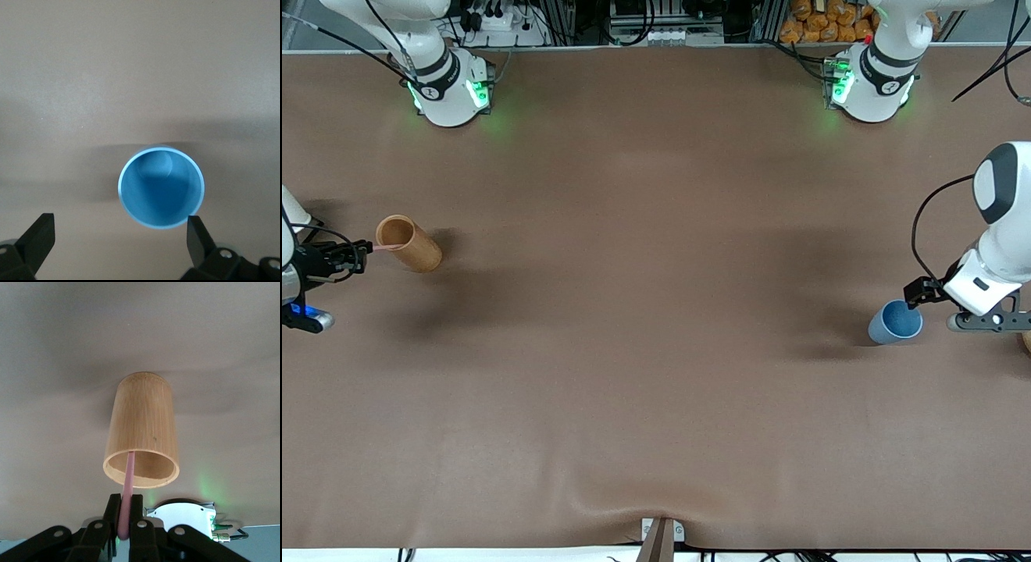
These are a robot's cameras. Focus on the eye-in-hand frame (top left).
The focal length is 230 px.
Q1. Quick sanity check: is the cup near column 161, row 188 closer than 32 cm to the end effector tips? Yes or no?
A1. yes

